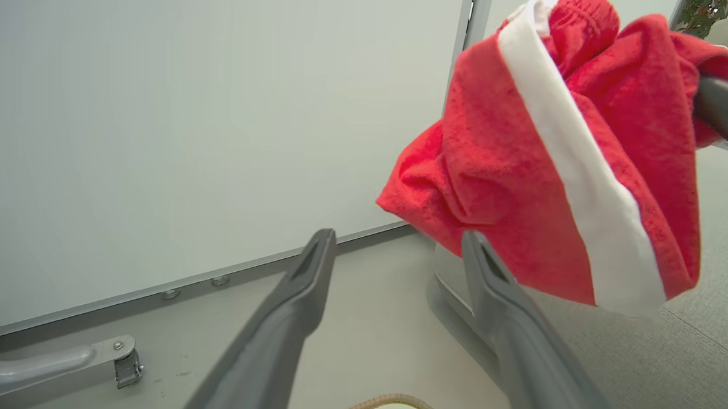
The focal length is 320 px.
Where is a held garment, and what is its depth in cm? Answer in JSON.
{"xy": [557, 161], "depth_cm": 14.0}
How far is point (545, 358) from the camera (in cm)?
6.3
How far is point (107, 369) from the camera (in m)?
0.54
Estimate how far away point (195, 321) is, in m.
0.65
